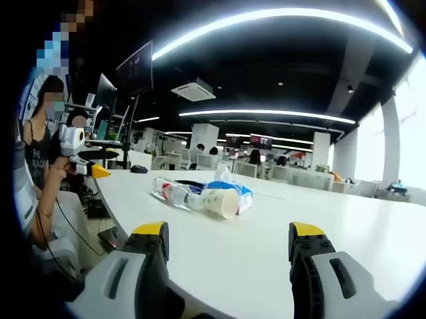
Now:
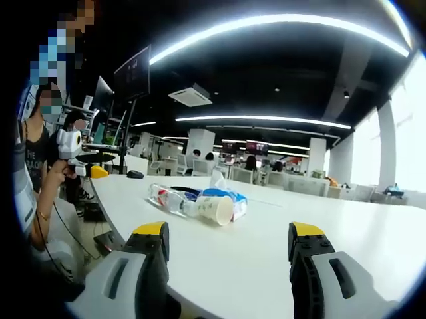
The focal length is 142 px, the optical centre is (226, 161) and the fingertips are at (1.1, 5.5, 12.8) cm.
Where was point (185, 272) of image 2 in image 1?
[189, 266]
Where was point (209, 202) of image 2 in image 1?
[214, 195]
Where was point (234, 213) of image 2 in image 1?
[239, 206]
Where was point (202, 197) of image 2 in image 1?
[206, 190]
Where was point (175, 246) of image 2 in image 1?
[179, 240]
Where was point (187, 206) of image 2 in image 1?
[191, 199]
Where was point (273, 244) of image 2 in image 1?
[279, 238]
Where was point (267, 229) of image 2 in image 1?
[273, 222]
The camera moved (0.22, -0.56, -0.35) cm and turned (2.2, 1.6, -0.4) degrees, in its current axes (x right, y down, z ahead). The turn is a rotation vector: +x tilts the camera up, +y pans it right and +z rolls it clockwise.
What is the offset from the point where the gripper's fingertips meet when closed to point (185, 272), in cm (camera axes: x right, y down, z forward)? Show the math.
In image 1: (189, 266)
Lens distortion: too large to triangulate
Depth by eye ≈ 14.4 cm
Right of the camera ≈ -5.6 cm
Down from the camera ≈ 15.2 cm
Offset = (right, down, depth) - fingertips = (-5.6, 15.2, 14.4) - (1.1, 5.5, 12.8) = (-6.7, 9.7, 1.6) cm
Between the fingers? no
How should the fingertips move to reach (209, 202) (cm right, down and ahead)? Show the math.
In image 1: (214, 195)
Lens distortion: small
Without the rotation = (214, 195) rotated by (-2.2, -1.6, 0.4) degrees = (210, 201)
Parallax in x = 210 - 209 = 1 px, too small to triangulate
Depth by eye ≈ 34.1 cm
Right of the camera ≈ -4.3 cm
Down from the camera ≈ 10.3 cm
Offset = (right, down, depth) - fingertips = (-4.3, 10.3, 34.1) - (1.1, 5.5, 12.8) = (-5.4, 4.8, 21.3) cm
Between the fingers? no
